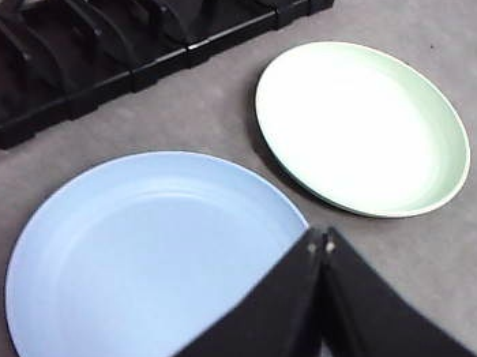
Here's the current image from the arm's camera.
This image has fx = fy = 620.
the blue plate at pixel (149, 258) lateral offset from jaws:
116 mm to the left.
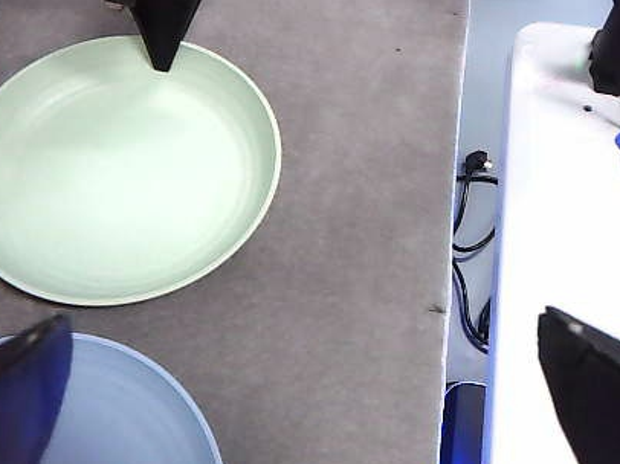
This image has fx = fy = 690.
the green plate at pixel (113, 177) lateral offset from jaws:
125 mm to the left.
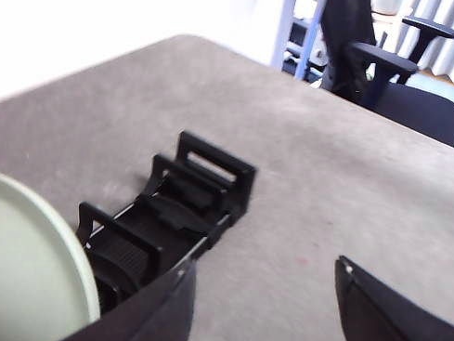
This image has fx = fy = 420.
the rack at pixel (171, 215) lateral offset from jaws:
118 mm to the left.
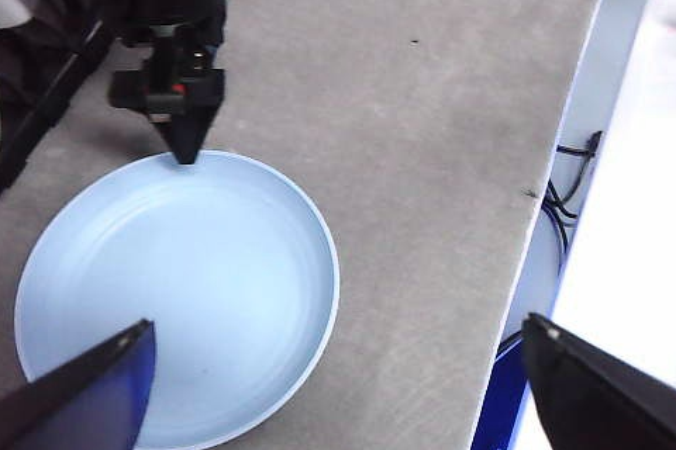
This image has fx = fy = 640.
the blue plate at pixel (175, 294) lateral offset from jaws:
108 mm to the left.
